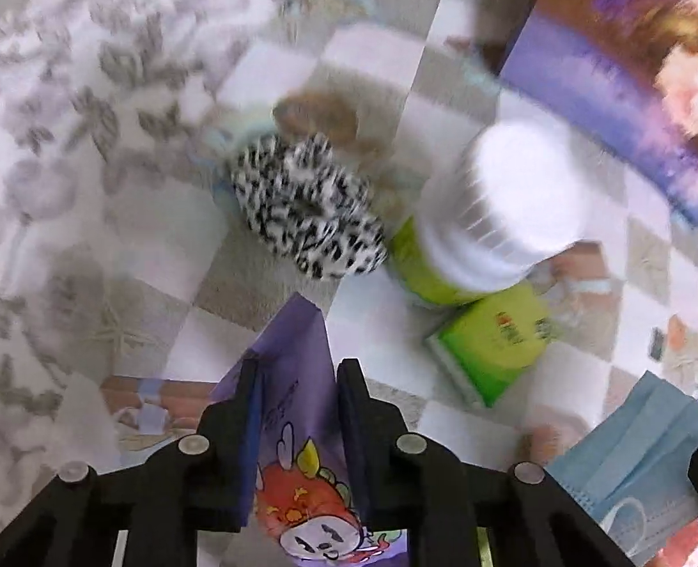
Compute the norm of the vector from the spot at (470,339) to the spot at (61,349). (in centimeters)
21.8

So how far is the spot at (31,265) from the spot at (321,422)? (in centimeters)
20.1

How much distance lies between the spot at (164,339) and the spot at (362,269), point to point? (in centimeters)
10.7

